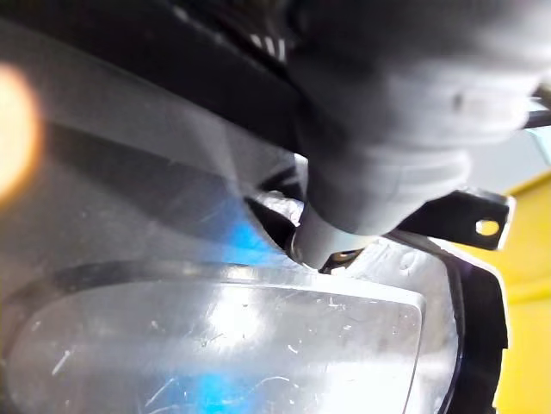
For point (427, 242) and point (27, 16), whose distance to the camera is larger?
Point (427, 242) is further away.
How far away from the viewer does point (104, 315) sit?
Point (104, 315) sits about 9.2 centimetres away.
How far off is point (264, 308) from whoever took this picture?
Roughly 11.8 centimetres.
What distance is point (149, 162) from the camera at?
Around 9.3 centimetres.
